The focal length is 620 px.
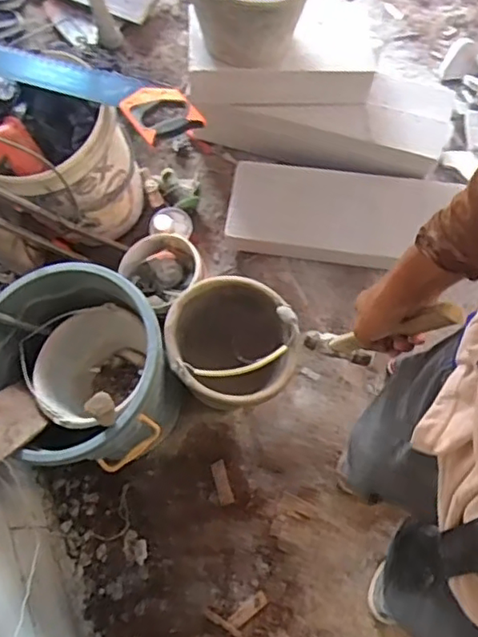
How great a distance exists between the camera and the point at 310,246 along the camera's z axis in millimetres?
1483

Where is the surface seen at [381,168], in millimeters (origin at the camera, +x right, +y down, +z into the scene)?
(350, -369, 1512)

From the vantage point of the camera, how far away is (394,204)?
1485 millimetres

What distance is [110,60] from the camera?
1636 mm

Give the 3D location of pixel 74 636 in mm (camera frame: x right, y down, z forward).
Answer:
(-327, 632, 1245)

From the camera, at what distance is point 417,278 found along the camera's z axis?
0.56 metres

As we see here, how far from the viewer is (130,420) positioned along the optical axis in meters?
1.08

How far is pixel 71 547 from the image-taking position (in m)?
1.35

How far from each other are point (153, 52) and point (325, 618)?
1510mm

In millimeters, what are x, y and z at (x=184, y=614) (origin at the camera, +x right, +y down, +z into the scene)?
(-117, 640, 1353)

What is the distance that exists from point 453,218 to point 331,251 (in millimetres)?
1012

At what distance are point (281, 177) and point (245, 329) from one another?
39.1 centimetres

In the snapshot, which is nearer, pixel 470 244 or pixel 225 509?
pixel 470 244

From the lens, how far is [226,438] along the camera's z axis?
1.40m

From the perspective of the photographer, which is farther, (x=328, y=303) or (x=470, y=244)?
(x=328, y=303)

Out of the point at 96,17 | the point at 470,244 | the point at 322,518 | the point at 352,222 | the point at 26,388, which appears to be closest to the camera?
the point at 470,244

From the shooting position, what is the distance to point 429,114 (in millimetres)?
1471

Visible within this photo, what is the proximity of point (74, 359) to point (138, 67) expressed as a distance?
885 mm

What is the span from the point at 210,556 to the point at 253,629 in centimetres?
16.9

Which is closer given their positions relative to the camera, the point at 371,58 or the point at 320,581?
the point at 320,581

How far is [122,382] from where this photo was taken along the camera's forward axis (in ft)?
4.39

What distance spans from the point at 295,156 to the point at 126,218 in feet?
1.47

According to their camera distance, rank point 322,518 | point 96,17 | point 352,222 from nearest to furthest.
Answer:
point 322,518 → point 352,222 → point 96,17
